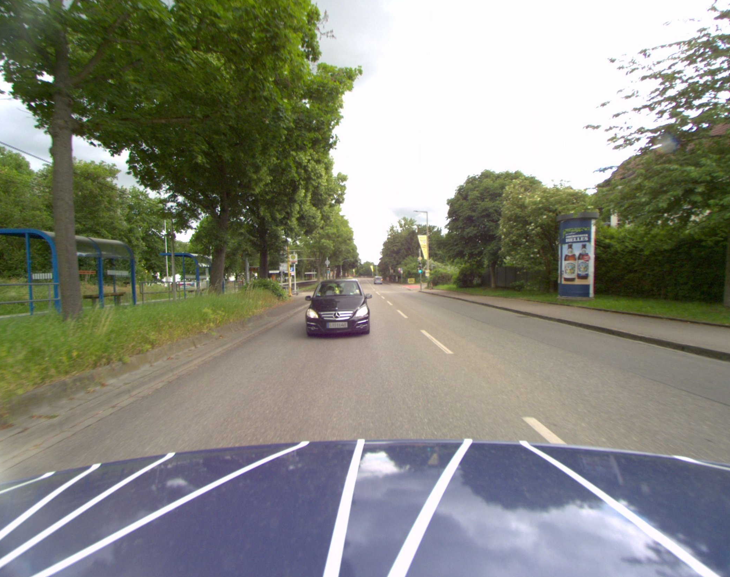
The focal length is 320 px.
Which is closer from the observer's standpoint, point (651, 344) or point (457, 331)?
point (651, 344)

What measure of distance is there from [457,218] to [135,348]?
26332mm

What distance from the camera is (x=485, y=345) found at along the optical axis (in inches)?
307

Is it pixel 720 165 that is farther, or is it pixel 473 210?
pixel 473 210

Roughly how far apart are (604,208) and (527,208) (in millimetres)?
7028

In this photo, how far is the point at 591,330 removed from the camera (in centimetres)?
928

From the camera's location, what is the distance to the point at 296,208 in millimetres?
18702

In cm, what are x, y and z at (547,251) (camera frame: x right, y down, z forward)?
(1166, -237, 2034)

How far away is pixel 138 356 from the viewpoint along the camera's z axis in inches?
211

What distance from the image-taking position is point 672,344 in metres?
7.25

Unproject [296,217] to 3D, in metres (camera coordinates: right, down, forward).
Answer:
(-4.06, -4.22, 18.64)

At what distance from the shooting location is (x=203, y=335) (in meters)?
7.68

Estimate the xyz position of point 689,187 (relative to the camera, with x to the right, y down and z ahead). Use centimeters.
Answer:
(839, -260, 825)

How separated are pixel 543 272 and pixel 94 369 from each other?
68.7 feet

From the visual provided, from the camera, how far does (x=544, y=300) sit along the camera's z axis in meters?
17.1

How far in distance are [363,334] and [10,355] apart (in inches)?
248

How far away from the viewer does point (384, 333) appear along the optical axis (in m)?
9.72

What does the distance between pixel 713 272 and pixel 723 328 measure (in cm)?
495

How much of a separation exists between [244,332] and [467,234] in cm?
1907

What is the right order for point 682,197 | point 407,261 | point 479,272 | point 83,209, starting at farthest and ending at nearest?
point 407,261, point 479,272, point 83,209, point 682,197

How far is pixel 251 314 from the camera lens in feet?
36.1

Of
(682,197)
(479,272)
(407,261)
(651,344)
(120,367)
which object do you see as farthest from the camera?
(407,261)
